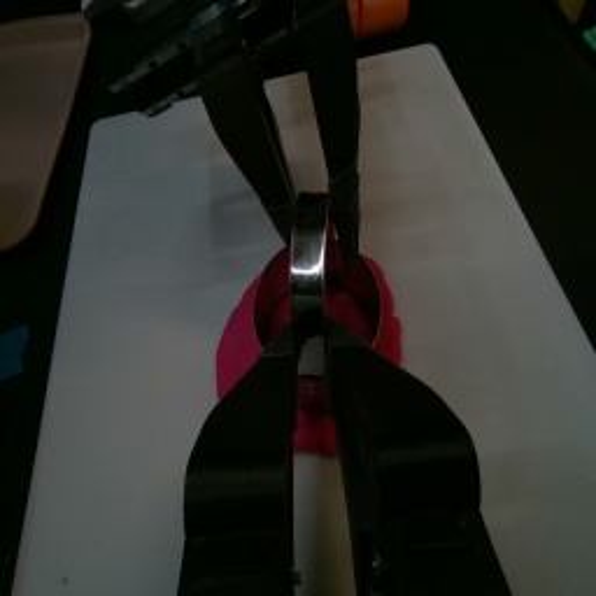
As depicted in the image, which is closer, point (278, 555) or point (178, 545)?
point (278, 555)

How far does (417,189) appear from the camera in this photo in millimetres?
201

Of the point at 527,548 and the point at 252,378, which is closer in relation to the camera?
the point at 252,378

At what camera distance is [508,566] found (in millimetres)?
134

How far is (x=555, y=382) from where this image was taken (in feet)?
0.517

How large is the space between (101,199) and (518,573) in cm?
25.1

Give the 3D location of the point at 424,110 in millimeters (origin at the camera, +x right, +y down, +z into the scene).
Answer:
(78, -87, 222)

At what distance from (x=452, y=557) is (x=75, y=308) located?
197mm

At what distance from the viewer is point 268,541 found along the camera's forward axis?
0.070m

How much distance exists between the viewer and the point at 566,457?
0.146 metres

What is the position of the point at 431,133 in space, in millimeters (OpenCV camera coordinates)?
(79, -74, 215)

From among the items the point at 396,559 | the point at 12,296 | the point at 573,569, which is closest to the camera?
the point at 396,559

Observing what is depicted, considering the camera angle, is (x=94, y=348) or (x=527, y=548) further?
(x=94, y=348)

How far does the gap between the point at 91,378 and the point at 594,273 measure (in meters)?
0.250

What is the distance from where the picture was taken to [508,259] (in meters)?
0.182

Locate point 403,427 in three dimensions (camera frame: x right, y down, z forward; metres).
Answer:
(0.023, 0.021, 0.080)

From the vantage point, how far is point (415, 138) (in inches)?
8.46

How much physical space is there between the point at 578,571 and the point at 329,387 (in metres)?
0.106

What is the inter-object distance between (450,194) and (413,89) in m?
0.067

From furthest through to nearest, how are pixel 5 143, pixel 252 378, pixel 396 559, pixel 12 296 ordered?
1. pixel 5 143
2. pixel 12 296
3. pixel 252 378
4. pixel 396 559

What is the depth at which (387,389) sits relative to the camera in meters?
0.096

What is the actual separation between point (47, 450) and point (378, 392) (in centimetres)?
15.7

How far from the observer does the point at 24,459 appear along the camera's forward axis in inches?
6.44
